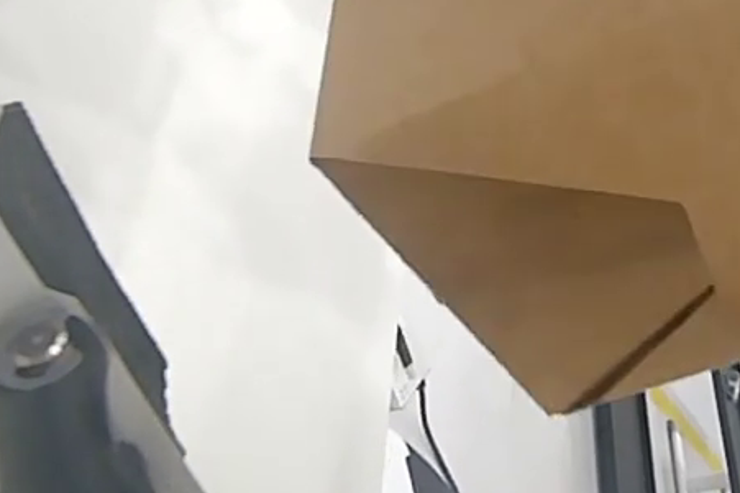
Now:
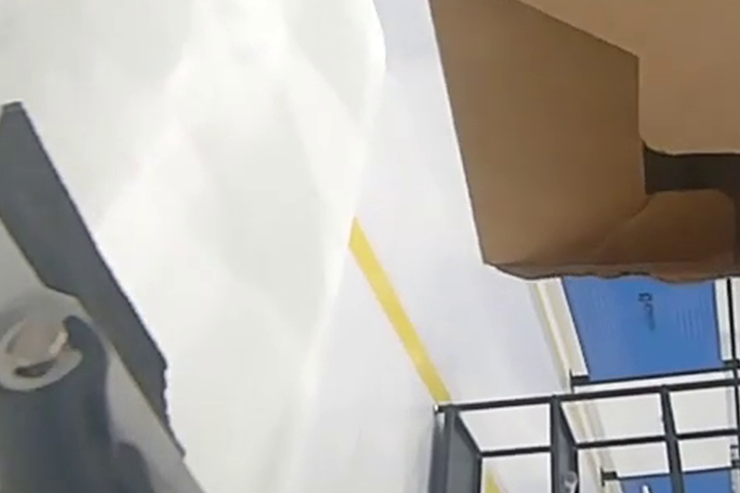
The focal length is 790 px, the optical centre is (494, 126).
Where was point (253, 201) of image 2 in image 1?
[278, 205]
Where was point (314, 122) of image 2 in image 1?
hidden
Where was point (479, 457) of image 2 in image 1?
hidden
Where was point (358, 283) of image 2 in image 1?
hidden
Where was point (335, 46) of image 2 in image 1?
hidden
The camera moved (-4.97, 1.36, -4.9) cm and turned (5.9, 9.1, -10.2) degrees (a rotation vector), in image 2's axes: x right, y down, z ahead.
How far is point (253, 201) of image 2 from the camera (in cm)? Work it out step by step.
Same point in image 1: (278, 205)
Lens distortion: small
Without the rotation = (278, 205) rotated by (-5.9, -9.1, 10.2) degrees = (113, 241)
Disparity in x = 113 - 253 = -140 px
Pixels from centre = 113 - 494 = -381 px
Depth = (focal length * move right - pixels from centre * move ahead) / disparity = (790 * (-4.97) - (-381) * (-4.9)) / (-140) = (-3926.3 - 1866.9) / (-140) = -5793.2 / (-140) = 41.4 cm
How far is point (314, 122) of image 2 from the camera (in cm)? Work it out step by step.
Same point in image 1: hidden, so can't triangulate
Estimated depth ~ 51.8 cm
